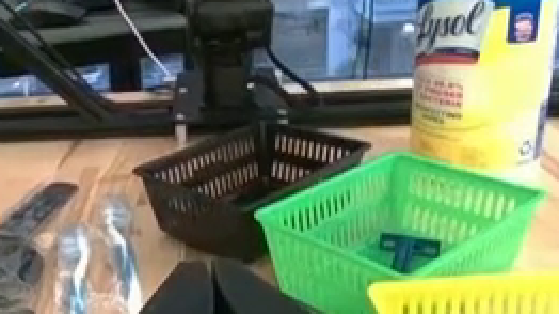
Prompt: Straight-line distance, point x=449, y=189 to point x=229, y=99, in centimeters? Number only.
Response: 30.2

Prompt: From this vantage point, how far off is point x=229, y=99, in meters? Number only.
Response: 0.757

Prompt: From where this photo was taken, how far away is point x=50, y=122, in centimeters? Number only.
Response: 79.9

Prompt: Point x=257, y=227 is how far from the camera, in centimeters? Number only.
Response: 49.2

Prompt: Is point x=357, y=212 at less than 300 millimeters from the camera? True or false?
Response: False.

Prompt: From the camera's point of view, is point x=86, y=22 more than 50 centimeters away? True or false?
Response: True.

